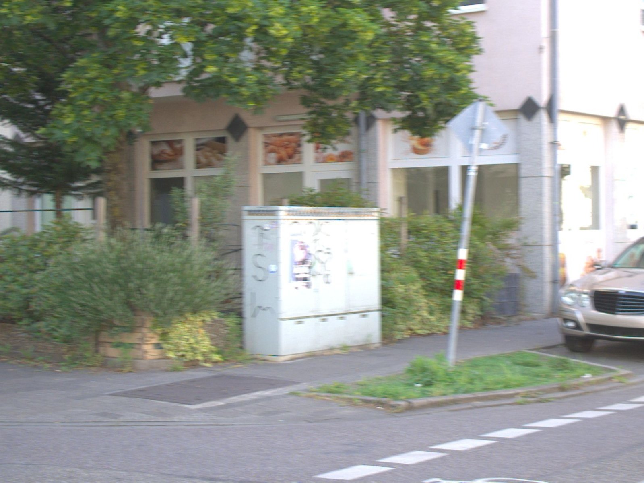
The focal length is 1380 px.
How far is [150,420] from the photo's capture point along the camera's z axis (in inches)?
441

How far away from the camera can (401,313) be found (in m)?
16.8

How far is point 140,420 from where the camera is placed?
11163mm

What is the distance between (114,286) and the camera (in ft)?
45.5

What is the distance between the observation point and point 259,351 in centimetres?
1479

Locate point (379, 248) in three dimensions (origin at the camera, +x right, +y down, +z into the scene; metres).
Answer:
(0.67, 0.08, 16.10)

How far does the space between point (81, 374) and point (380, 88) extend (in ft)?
15.8

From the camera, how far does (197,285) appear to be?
46.0 ft

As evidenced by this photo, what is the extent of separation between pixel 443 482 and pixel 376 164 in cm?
1492

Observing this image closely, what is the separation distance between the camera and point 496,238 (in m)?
19.8

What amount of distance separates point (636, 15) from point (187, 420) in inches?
581

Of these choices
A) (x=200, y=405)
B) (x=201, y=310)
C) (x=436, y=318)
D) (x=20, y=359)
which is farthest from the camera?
(x=436, y=318)

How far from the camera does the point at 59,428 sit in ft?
35.8

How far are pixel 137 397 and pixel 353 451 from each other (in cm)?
324

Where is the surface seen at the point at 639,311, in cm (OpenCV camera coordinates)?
(351, 77, 1529)

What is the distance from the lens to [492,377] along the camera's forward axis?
1325cm

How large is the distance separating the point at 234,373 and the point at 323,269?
1.87 meters

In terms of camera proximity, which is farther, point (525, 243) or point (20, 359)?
point (525, 243)

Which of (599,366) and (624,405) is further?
(599,366)

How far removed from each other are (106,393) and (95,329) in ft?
6.36

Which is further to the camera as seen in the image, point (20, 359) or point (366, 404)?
point (20, 359)

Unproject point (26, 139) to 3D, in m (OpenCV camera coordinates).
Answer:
(-6.08, -2.08, 28.27)

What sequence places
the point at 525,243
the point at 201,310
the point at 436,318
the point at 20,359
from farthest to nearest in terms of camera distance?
the point at 525,243 → the point at 436,318 → the point at 20,359 → the point at 201,310
